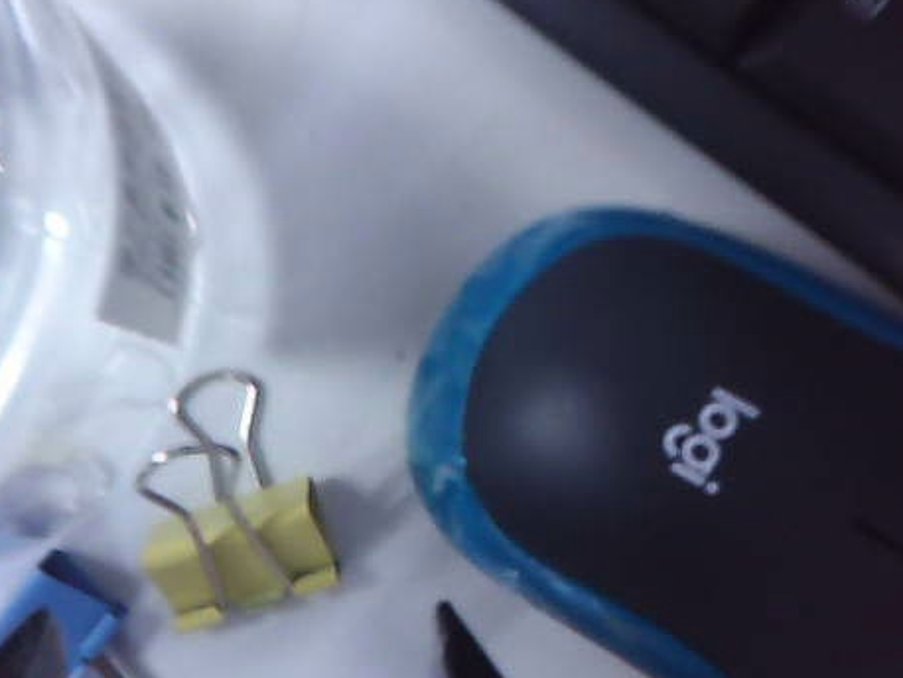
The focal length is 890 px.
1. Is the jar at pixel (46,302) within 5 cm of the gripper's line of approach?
yes
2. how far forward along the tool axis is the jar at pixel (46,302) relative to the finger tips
Looks like 0.014 m.
